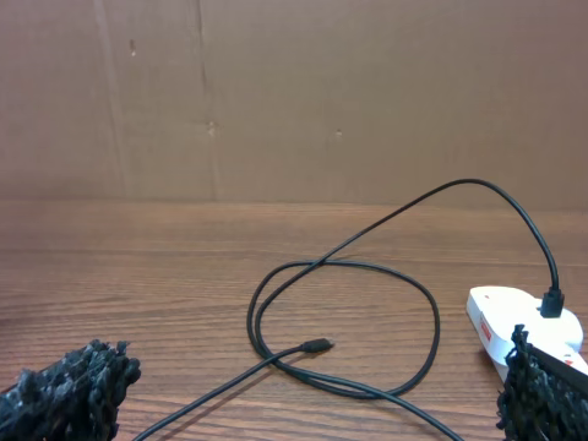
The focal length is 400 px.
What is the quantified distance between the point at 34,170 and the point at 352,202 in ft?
1.688

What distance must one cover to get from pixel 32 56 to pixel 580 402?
72.2 cm

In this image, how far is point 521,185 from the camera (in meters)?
0.599

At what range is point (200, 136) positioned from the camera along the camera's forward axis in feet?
2.015

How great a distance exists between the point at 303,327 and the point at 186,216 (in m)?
0.302

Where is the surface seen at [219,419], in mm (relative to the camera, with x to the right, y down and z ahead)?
(-53, 144, 291)

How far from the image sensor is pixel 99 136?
62.8 cm

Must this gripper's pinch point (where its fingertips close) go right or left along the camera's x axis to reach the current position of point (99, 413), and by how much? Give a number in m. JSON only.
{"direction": "left", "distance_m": 0.047}

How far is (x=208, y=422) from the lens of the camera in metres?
0.290

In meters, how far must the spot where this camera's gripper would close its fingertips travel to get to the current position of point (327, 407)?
0.229

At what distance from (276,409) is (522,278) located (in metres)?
0.316

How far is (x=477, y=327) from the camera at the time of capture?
1.148 ft

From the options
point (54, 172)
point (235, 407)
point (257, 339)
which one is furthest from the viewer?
point (54, 172)

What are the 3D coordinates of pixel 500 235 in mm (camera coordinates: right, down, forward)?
(283, 21, 527)

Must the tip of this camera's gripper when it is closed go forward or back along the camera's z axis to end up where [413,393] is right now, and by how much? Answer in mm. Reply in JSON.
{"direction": "forward", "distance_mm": 209}

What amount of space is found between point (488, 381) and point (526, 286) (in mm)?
162

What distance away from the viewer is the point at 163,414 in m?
0.296

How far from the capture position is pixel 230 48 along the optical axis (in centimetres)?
55.6

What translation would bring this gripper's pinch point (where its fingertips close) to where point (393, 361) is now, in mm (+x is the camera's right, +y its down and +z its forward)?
(79, 86, 239)

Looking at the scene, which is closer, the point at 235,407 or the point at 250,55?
the point at 235,407

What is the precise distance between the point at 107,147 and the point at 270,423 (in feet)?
1.682

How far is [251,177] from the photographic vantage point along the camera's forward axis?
2.078 feet

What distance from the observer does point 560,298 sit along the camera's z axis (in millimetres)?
287

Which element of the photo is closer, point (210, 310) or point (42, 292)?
point (210, 310)

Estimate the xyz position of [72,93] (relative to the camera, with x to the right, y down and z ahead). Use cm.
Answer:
(-32.6, -18.8, 60.4)

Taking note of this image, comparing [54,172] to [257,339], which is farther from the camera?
[54,172]

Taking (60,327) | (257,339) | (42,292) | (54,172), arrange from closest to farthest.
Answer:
1. (257,339)
2. (60,327)
3. (42,292)
4. (54,172)
